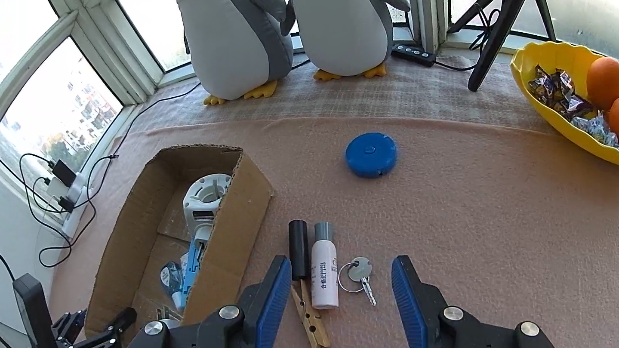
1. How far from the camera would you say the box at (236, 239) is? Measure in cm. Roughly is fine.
21 centimetres
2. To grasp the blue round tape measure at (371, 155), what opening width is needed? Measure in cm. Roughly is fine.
5 centimetres
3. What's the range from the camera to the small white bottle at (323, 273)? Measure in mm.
194 millimetres
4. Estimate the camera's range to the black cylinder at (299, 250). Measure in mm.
214 millimetres
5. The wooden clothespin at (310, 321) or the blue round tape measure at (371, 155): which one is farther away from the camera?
the blue round tape measure
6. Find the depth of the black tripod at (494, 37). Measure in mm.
227 millimetres
